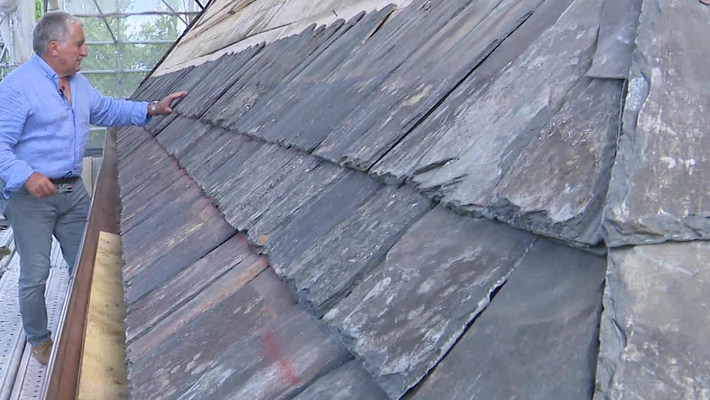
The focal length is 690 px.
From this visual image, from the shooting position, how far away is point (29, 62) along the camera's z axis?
3.57m

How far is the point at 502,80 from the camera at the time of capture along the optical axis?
3.06ft

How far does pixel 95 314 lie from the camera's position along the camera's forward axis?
5.94 feet

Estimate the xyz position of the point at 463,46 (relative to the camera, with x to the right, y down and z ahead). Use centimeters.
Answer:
(17, -25, 115)

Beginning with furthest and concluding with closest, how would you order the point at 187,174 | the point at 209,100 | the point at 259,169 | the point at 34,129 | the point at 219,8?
1. the point at 219,8
2. the point at 34,129
3. the point at 209,100
4. the point at 187,174
5. the point at 259,169

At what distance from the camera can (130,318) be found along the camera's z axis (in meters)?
1.31

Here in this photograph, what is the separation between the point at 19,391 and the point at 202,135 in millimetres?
3338

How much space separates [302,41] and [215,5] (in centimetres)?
425

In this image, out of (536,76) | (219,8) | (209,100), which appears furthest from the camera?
(219,8)

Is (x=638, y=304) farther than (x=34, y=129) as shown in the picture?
No

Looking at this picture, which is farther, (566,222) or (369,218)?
(369,218)

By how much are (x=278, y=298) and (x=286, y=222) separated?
18 cm

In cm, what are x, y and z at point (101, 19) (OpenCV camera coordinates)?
(-507, -361, 1330)

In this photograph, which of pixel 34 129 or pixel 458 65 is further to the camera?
pixel 34 129

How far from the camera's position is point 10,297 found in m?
7.01

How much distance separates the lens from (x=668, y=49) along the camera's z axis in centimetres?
73

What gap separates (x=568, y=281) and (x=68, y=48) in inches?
140

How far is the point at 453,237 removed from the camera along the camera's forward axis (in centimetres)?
79

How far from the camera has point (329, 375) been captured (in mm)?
809

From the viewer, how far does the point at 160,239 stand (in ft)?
5.53

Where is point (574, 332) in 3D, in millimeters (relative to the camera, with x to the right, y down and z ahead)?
(165, 100, 555)

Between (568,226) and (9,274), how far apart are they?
27.5ft

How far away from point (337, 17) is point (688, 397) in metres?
1.79
